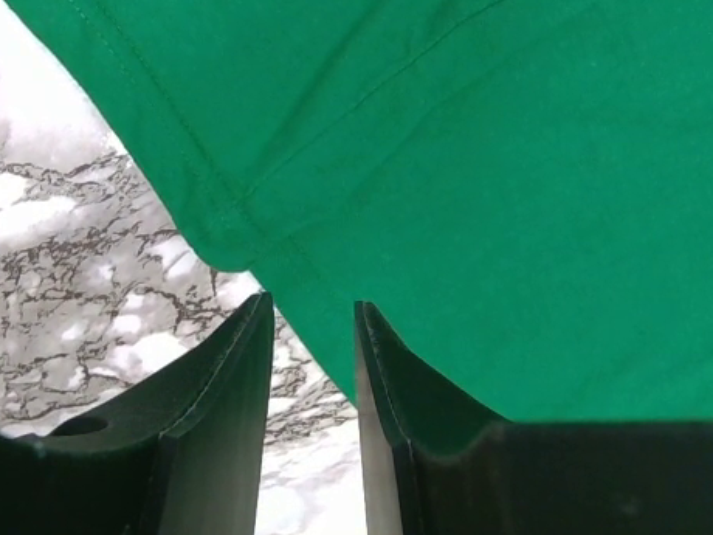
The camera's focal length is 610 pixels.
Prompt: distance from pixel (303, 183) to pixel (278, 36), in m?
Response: roughly 0.046 m

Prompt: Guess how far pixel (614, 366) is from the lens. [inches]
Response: I'd say 9.5 in.

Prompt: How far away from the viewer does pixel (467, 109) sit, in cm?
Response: 19.2 cm or so.

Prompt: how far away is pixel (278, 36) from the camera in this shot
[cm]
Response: Looks like 17.6 cm.

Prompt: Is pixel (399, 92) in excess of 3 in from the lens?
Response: yep

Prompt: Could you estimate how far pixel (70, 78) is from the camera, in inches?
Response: Pixel (70, 78) sits about 7.2 in away.

